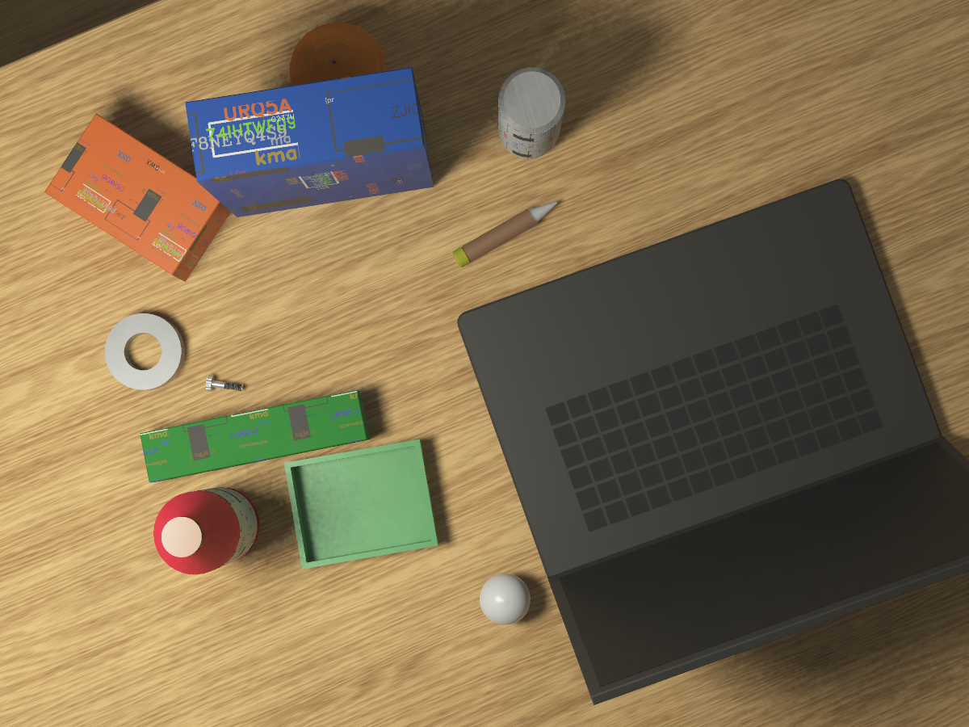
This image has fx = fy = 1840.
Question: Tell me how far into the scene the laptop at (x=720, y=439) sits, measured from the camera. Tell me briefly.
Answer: Somewhere near 1.56 meters.

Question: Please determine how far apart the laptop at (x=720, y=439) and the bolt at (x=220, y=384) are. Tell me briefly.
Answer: That's roughly 0.43 meters.

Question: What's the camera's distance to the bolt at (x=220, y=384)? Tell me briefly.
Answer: I'd estimate 1.57 meters.

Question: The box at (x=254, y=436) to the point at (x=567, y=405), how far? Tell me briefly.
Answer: 0.26 meters

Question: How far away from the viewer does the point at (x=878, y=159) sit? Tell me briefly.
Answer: 1.58 meters.

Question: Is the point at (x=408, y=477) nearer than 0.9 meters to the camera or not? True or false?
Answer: false

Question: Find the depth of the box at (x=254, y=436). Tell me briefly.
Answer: Around 1.54 meters.

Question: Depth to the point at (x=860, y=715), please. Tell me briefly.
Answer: Roughly 1.56 meters.

